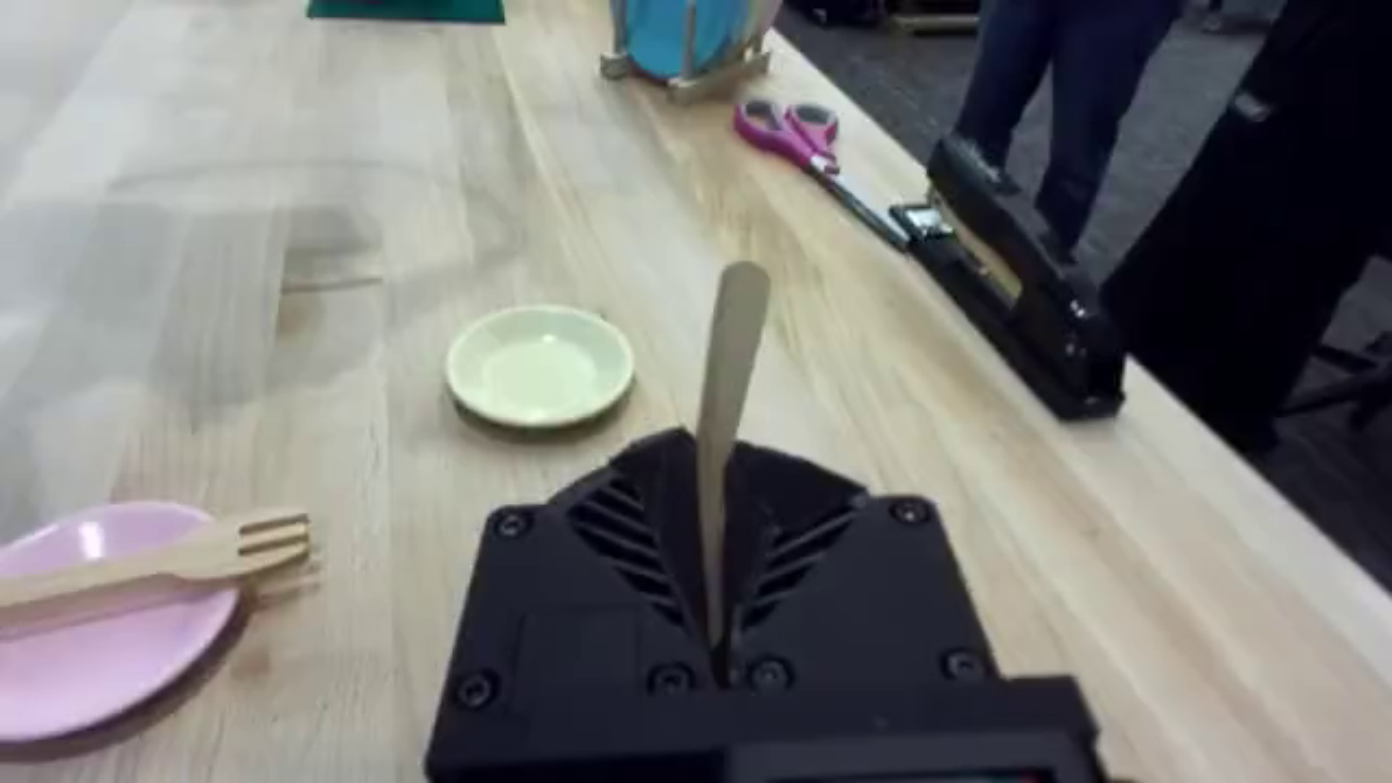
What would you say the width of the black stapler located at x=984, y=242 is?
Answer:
6cm wide.
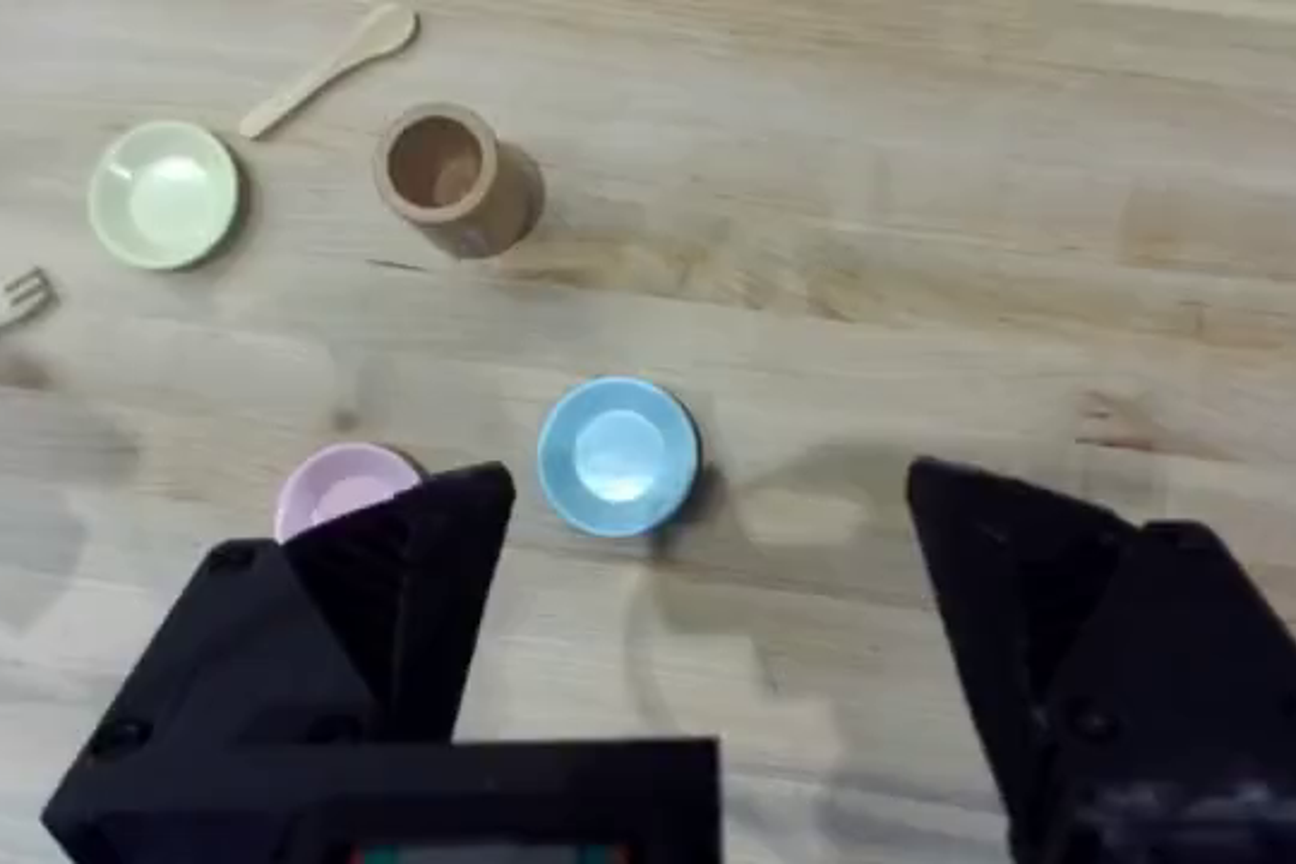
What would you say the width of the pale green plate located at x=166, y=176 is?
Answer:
8cm wide.
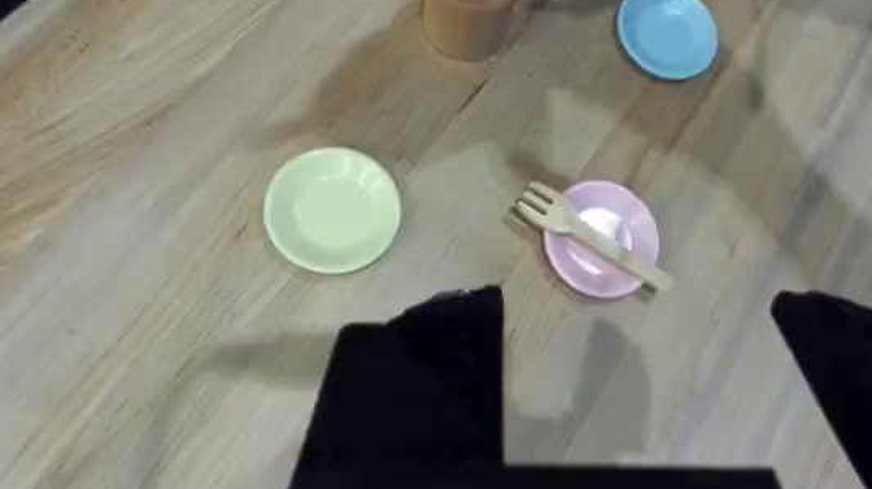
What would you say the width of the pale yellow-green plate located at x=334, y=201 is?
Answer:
8cm wide.
